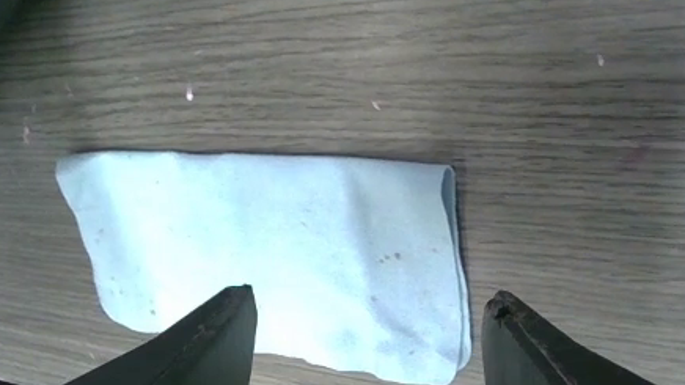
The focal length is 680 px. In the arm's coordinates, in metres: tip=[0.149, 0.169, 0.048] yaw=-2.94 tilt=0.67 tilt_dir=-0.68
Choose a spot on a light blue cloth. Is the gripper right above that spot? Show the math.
Light blue cloth: at (327, 230)
Where the gripper would land: (430, 244)
Gap right in the picture ≈ -0.032 m
Gap up in the picture ≈ -0.002 m
Picture right, in the arm's axes = (cos(yaw), sin(yaw)) = (cos(-2.94), sin(-2.94)) = (-0.980, -0.200)
Picture up, in the arm's axes = (-sin(yaw), cos(yaw)) = (0.200, -0.980)
Move = gap right × picture right + gap up × picture up = -0.032 × (-0.980, -0.200) + (-0.002) × (0.200, -0.980) = (0.031, 0.008) m
Target = tip + move = (0.149, 0.169) + (0.031, 0.008) = (0.180, 0.177) m
Distance to move = √(0.031² + 0.008²) = 0.032 m
Lined up (within 0.02 m)? 0.032 ≥ 0.02, so no
